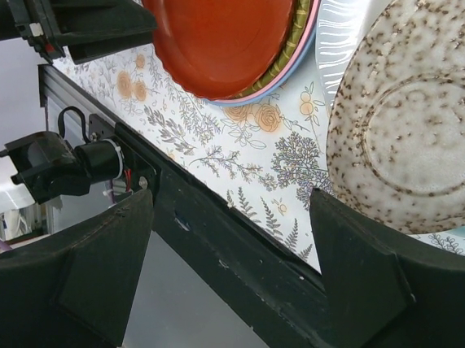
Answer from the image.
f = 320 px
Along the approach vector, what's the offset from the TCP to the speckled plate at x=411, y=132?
4.5 centimetres
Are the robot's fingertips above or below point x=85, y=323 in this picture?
above
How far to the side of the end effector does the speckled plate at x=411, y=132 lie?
right: 10.2 centimetres
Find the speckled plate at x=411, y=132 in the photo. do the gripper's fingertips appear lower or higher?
lower
